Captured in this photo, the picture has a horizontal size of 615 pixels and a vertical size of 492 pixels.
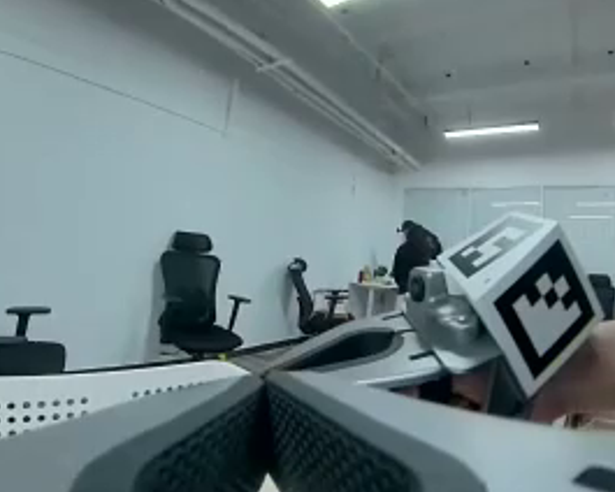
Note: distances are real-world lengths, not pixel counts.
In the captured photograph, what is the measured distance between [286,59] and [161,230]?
1.819m

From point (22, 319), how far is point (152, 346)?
1279mm

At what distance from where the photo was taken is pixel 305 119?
13.176 ft

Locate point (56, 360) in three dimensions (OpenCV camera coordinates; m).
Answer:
(-1.238, 0.620, 1.490)

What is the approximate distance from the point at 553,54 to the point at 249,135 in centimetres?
393.6

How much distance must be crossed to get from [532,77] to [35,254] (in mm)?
5741

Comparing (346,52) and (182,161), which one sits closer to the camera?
(182,161)

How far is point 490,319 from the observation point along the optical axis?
0.159m

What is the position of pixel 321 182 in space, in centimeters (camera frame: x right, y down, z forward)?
(18.3, -79.8, 435.9)

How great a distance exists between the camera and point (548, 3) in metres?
2.757

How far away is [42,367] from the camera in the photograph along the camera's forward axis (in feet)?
4.493

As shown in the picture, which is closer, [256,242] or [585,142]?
[256,242]

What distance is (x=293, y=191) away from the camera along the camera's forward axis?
3.943 metres

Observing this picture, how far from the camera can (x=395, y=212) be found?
623.6 centimetres

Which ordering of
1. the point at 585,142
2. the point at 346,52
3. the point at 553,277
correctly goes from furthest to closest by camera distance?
the point at 585,142 → the point at 346,52 → the point at 553,277

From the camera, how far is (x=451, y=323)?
0.187 meters

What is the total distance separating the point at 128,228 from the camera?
2.449m

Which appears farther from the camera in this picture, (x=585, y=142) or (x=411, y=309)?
(x=585, y=142)

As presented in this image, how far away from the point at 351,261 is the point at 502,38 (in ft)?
11.517

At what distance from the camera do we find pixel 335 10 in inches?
130.30

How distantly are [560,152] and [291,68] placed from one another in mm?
4415

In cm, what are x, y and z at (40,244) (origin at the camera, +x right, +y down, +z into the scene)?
(-175.0, 3.6, 193.5)

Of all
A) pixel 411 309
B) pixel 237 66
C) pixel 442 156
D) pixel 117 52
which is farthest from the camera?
pixel 442 156
